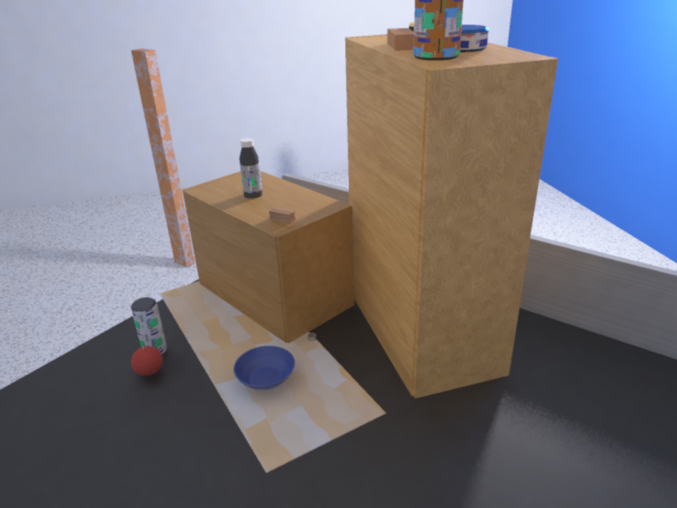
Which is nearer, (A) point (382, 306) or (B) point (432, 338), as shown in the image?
(B) point (432, 338)

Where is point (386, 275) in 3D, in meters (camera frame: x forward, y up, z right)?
(1.109, -0.044, 0.098)

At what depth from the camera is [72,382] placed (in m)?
1.15

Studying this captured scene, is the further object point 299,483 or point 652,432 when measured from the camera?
point 652,432

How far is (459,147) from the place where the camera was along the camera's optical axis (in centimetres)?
84.2

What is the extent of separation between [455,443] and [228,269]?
2.191 ft

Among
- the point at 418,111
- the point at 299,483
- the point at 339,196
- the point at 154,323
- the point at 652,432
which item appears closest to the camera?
the point at 418,111

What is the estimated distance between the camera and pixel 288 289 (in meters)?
1.18

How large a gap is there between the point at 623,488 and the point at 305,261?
2.361 feet

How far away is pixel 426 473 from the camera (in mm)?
918

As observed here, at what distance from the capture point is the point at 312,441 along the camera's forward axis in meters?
0.98

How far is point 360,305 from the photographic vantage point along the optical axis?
1349 mm

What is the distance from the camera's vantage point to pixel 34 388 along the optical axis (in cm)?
113.7

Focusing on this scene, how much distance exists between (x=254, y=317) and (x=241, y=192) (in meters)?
0.31

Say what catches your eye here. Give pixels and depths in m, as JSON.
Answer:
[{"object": "bowl", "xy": [264, 367], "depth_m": 1.161}, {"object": "block", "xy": [282, 215], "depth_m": 1.159}, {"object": "can", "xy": [148, 323], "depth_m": 1.163}, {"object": "bottle", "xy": [250, 169], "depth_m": 1.254}]

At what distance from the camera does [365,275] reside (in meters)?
1.26

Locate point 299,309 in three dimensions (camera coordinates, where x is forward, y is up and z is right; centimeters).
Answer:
(122.4, -12.6, -8.9)

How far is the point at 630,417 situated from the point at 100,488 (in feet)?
3.15
